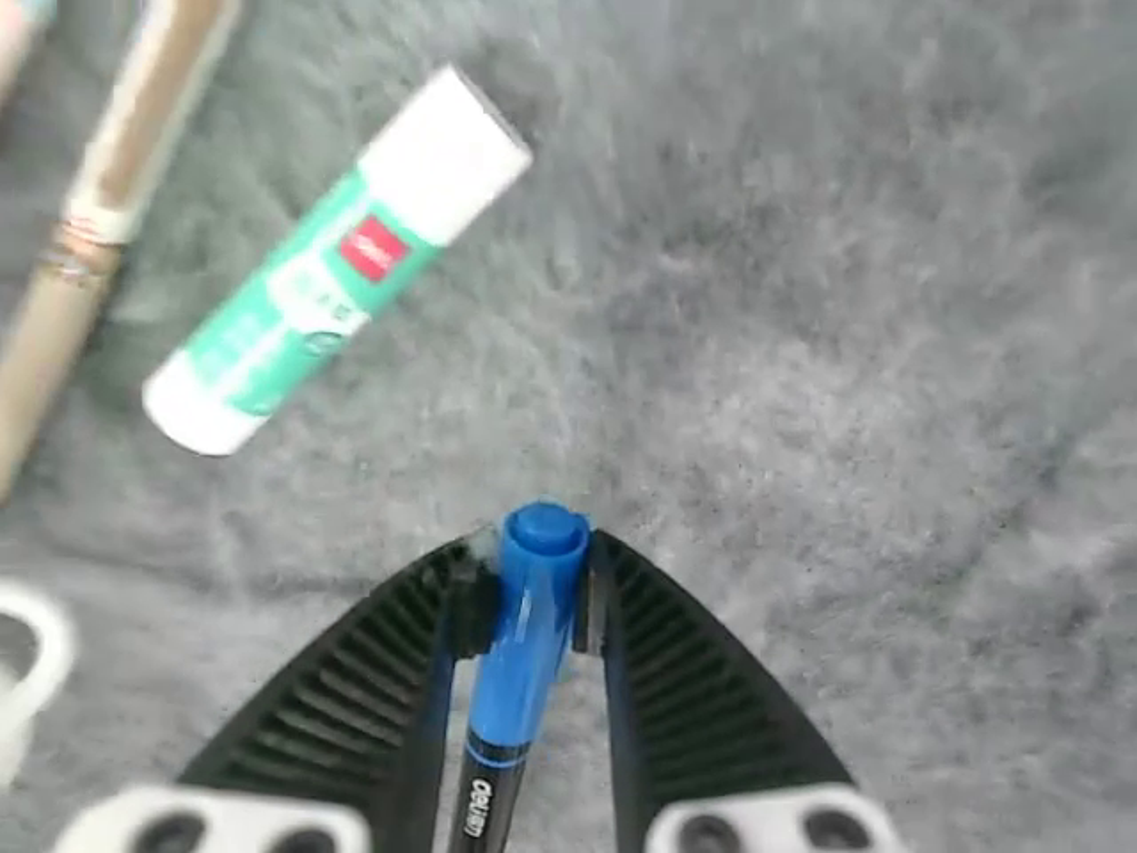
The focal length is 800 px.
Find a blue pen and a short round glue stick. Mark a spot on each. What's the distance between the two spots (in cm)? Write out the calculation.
Blue pen: at (516, 669), depth ≈ 12.9 cm
Short round glue stick: at (329, 265), depth ≈ 14.0 cm
Offset in the image plane ≈ 7.5 cm
Depth offset = 14.0 - 12.9 = 1.1 cm
Straight-line distance = √(offset in the image plane² + depth offset²) = √(7.5² + 1.1²) = 7.6 cm
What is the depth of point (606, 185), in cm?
15.0
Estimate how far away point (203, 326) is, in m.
0.163
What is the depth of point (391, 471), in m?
0.174
